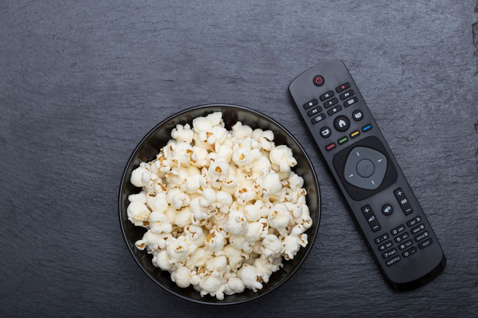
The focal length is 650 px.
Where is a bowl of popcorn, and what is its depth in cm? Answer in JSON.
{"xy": [219, 205], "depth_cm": 48.1}
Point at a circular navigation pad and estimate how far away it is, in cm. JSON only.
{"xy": [365, 168], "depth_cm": 54.9}
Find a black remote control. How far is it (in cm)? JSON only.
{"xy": [368, 175], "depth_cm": 54.9}
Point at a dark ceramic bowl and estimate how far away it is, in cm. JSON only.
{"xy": [229, 120], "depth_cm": 53.0}
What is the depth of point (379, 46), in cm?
56.7
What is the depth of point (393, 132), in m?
0.564
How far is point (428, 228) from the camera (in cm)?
54.9
